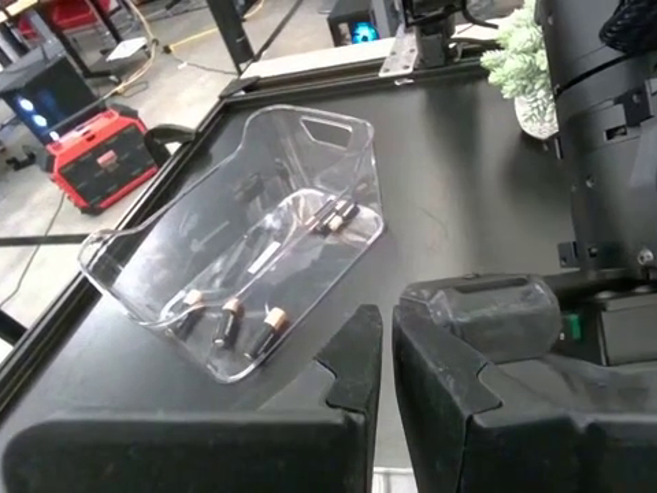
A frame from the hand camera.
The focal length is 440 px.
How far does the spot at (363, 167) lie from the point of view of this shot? about 433 mm
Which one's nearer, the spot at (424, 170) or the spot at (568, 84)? the spot at (568, 84)
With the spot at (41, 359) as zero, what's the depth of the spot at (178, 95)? about 2306 mm
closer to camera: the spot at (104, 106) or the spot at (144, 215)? the spot at (144, 215)
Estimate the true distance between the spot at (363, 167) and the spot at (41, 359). about 382 mm
